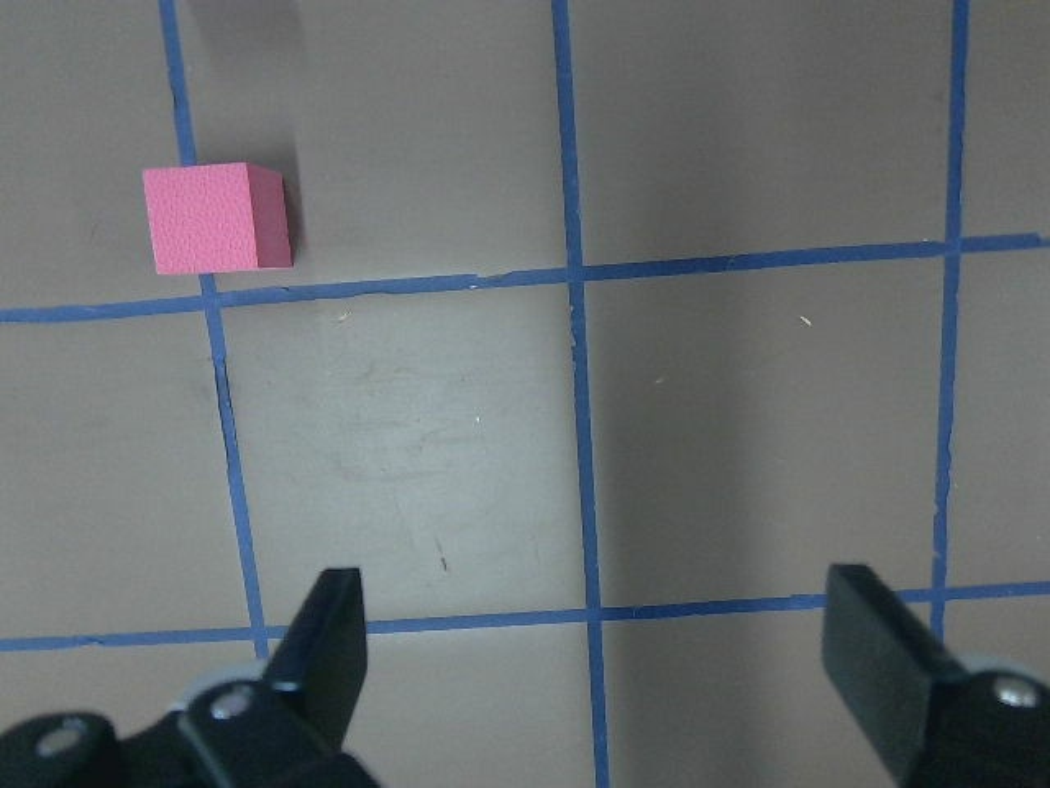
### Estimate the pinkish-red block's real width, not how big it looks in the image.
7.8 centimetres

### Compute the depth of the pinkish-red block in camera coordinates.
43.6 centimetres

